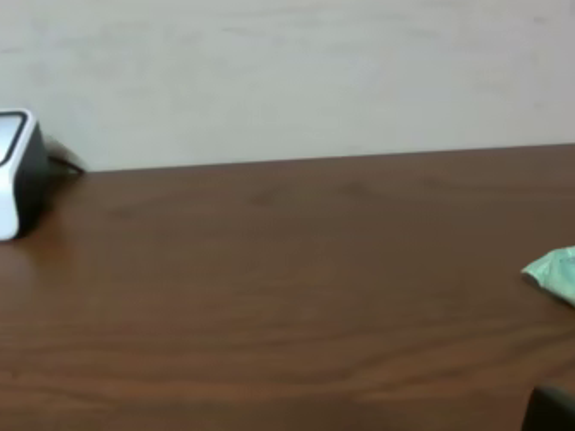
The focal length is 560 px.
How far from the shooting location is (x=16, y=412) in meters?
0.309

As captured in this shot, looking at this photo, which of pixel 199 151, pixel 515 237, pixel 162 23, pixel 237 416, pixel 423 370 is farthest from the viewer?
pixel 199 151

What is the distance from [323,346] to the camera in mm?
360

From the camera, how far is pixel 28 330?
37.4 cm

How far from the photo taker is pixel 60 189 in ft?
1.886

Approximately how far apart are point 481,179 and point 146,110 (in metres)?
0.346

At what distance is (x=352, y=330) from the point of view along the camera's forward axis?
373 mm

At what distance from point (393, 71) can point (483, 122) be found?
11.5cm

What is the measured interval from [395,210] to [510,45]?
214 millimetres

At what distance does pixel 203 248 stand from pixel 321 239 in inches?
3.93

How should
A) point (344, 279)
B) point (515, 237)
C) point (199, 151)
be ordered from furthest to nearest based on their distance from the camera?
1. point (199, 151)
2. point (515, 237)
3. point (344, 279)

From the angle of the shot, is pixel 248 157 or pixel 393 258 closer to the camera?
pixel 393 258

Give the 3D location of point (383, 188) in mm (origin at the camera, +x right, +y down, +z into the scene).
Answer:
(91, -26, 556)

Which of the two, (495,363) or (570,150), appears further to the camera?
(570,150)

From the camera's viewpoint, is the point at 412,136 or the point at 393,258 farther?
the point at 412,136

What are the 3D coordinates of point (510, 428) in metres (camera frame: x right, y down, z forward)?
(0.117, 0.113, 0.302)

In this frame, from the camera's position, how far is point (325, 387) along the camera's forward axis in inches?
12.90

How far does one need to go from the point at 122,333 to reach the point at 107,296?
1.94 inches

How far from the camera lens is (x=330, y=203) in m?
0.530

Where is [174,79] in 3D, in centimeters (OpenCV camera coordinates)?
(-11.8, -14.0, 57.4)

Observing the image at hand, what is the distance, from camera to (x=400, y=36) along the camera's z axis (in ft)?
1.874

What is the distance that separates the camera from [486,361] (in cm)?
34.7
